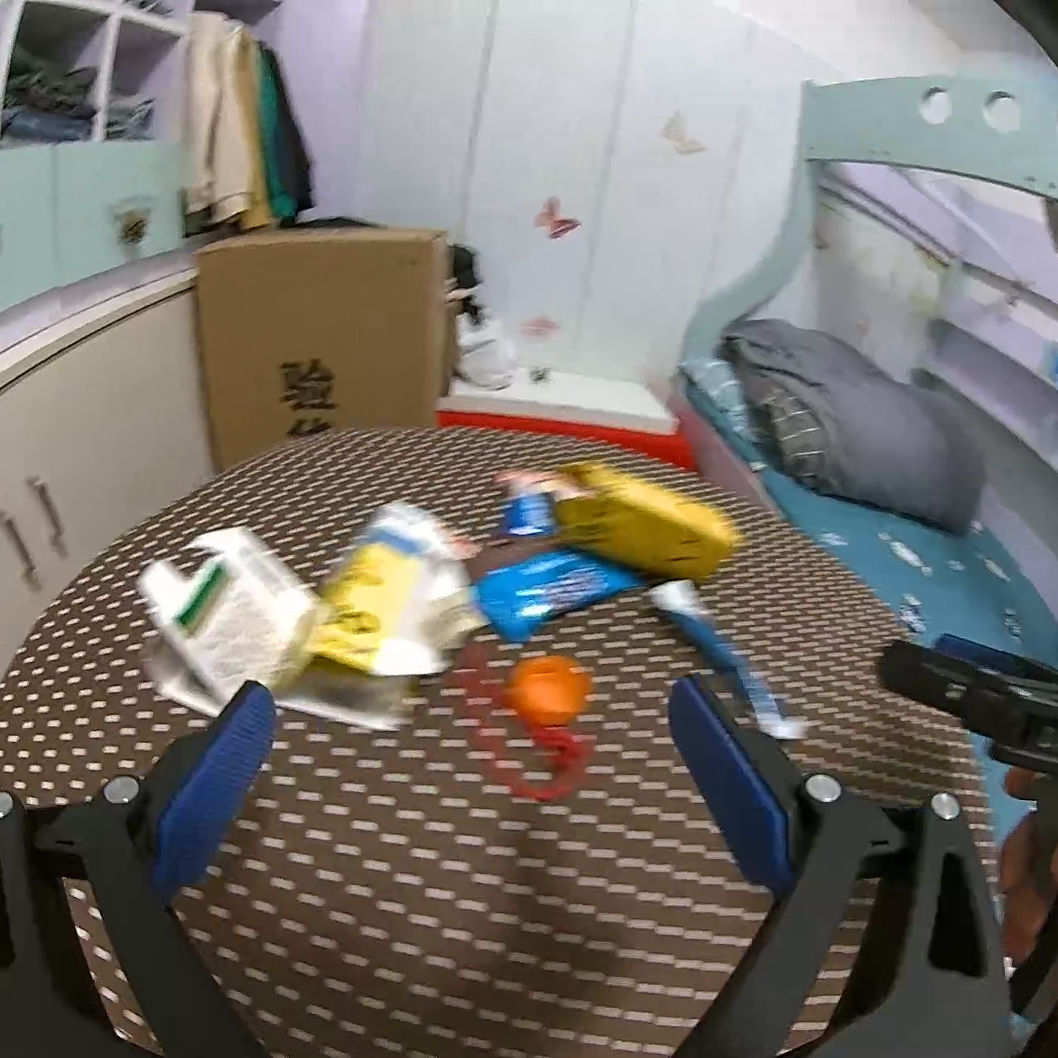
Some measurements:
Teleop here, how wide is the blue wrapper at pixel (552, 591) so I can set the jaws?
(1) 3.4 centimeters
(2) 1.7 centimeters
1
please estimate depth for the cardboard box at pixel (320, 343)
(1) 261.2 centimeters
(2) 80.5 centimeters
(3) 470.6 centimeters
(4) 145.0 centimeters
2
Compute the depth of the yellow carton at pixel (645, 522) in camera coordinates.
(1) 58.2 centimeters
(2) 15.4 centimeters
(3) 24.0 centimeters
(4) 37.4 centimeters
3
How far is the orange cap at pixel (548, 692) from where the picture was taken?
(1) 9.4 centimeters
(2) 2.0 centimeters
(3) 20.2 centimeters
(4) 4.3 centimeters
3
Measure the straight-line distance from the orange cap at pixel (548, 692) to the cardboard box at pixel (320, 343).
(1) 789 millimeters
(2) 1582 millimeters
1
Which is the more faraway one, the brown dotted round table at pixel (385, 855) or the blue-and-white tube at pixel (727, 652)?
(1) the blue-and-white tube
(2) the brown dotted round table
1
